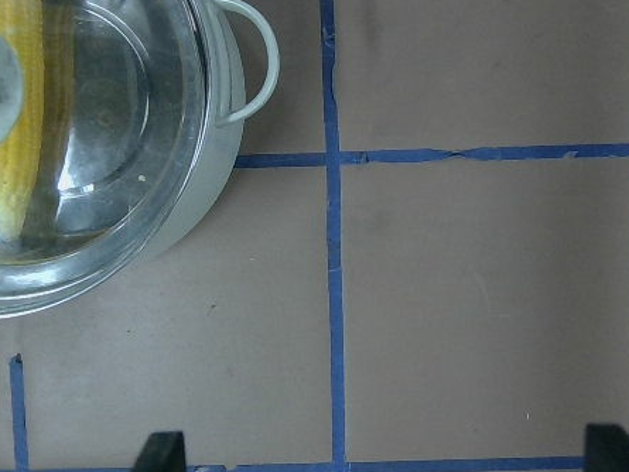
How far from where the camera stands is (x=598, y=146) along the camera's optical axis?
475 millimetres

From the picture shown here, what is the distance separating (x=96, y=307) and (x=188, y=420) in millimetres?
111

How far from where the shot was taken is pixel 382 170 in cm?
48.4

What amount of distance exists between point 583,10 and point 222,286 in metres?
0.336

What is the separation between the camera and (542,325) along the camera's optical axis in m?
0.492

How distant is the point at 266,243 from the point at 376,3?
196 millimetres

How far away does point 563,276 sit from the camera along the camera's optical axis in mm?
487

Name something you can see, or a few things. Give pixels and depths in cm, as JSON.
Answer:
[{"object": "lid", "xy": [105, 147], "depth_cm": 43.9}]

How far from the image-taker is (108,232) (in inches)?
14.68

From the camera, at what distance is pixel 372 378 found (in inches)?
19.76

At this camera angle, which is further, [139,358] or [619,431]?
[139,358]

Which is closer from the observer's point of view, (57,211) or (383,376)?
(57,211)

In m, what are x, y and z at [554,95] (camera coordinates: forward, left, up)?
(0.472, -0.178, 0.104)

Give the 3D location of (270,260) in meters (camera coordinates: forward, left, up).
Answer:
(0.495, 0.033, -0.018)

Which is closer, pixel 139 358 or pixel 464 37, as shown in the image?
pixel 464 37

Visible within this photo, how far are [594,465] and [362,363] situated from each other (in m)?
0.365

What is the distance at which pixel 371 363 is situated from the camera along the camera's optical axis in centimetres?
50.1

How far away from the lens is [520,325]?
0.493m
